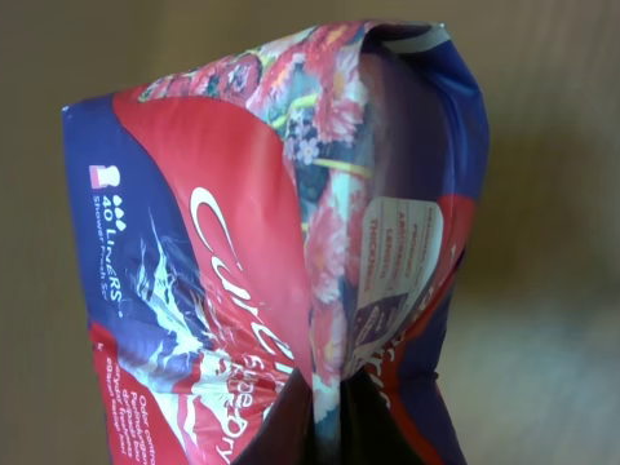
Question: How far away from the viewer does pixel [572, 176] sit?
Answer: Approximately 0.201 m.

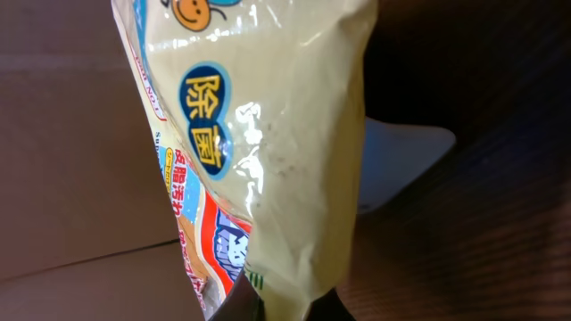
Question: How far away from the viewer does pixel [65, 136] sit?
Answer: Approximately 0.281 m.

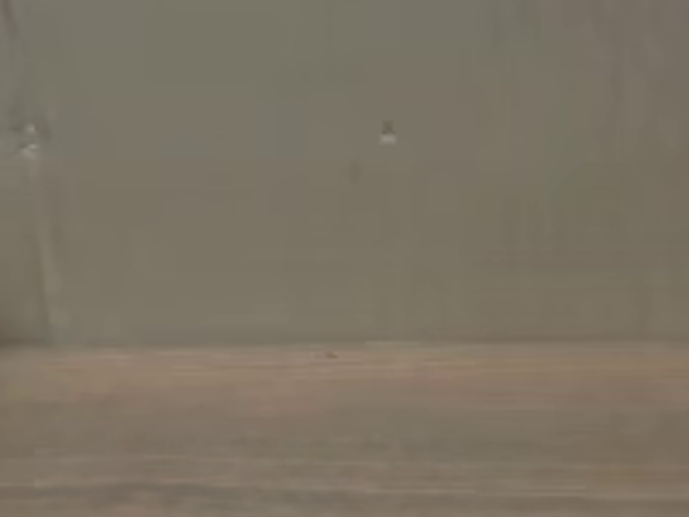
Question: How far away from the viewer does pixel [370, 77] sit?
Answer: Approximately 0.606 m.

